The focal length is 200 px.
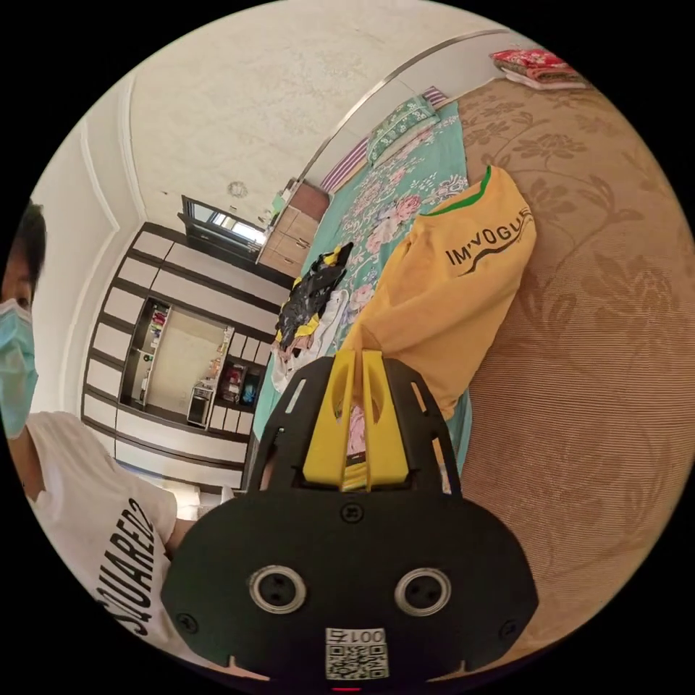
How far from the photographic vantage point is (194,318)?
2.593 m

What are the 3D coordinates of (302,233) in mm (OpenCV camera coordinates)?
(-418, -1084, 1617)

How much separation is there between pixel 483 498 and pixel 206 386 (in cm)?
340.5

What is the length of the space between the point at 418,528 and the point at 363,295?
1.864 feet

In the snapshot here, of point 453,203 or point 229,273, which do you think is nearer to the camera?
point 453,203

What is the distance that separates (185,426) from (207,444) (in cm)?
44.5

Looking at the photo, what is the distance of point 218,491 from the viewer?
2.554m

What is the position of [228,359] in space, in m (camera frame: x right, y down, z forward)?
(-1.850, 0.080, 2.791)

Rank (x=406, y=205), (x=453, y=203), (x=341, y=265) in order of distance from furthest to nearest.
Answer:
(x=341, y=265) → (x=406, y=205) → (x=453, y=203)

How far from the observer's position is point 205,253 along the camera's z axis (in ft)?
8.129

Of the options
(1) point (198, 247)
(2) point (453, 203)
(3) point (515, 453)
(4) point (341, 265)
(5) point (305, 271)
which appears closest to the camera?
(3) point (515, 453)

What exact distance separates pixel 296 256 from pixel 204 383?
7.685ft

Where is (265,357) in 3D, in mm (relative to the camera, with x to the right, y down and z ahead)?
(-1358, 60, 3120)

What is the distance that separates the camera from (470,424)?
24.0cm

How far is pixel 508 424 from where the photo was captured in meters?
0.200

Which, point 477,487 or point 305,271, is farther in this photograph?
point 305,271

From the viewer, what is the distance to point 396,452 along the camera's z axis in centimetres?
6.6

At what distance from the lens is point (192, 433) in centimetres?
239.9

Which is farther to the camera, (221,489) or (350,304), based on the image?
(221,489)

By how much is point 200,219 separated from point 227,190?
944mm

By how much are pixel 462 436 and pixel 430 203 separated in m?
0.567

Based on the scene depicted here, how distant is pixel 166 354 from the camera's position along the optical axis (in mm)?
2369

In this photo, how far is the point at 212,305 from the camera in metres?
2.600
